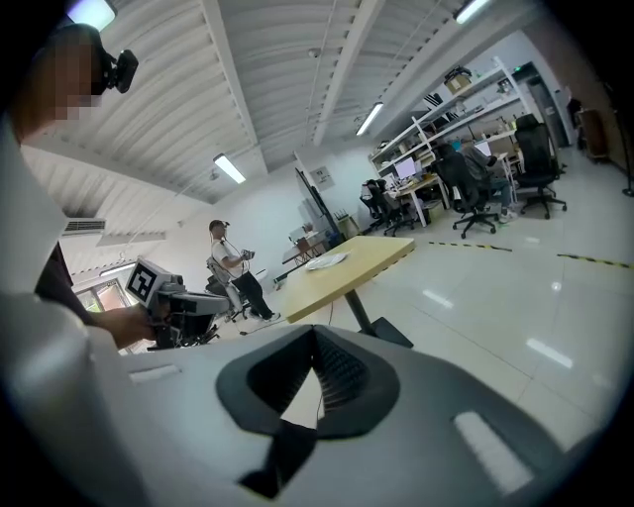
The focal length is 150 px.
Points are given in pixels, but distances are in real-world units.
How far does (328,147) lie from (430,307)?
427.6 cm

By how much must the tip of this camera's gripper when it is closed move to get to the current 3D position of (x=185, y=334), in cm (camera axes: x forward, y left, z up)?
(10.3, 24.0, -10.3)

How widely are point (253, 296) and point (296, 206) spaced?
2.503 meters

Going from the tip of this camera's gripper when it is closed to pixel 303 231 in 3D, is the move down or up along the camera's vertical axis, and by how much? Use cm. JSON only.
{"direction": "up", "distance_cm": 47.2}

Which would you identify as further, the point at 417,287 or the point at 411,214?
the point at 411,214

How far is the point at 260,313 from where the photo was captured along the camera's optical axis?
2.232m

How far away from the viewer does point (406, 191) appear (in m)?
2.305

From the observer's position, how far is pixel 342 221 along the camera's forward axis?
378.7cm

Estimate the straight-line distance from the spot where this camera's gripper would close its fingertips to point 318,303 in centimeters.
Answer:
42.5

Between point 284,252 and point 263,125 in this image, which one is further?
point 284,252

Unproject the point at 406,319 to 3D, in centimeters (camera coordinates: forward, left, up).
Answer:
(102.7, -72.3, -53.5)

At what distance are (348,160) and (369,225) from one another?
6.265ft

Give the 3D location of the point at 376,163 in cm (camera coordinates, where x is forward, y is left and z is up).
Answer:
(388.7, -181.3, 262.1)

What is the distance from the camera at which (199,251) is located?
342.5 centimetres

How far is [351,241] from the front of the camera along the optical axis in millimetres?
1073

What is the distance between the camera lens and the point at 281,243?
3.793 meters

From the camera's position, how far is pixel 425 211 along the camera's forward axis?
233.9cm

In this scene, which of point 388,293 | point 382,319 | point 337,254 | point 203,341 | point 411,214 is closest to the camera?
point 337,254

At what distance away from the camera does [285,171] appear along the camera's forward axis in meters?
3.647

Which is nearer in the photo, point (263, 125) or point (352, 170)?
point (263, 125)

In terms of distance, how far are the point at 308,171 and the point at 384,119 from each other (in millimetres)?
2567

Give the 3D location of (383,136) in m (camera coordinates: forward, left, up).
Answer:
(3.749, -2.127, 3.629)

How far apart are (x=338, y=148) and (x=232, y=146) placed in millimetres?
2824

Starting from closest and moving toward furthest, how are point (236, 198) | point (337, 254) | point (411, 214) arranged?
point (337, 254) < point (411, 214) < point (236, 198)

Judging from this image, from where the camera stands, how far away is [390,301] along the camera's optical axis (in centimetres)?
131.9

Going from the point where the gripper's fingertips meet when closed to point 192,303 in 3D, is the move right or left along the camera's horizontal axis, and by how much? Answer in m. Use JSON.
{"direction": "left", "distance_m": 0.200}

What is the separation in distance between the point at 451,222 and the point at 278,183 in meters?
3.821
